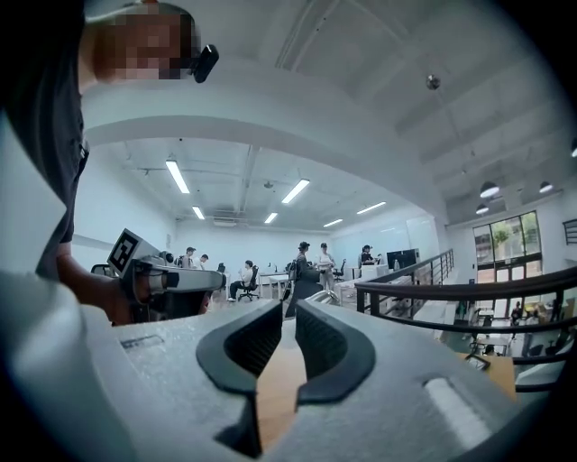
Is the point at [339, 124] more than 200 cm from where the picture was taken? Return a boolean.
false
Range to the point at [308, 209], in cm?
583.4 cm
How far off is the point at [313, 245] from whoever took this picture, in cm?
624.1 cm
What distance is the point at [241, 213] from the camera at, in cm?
549.5 cm
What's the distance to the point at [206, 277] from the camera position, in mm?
169 mm
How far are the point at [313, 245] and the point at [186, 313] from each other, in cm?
623.4 cm
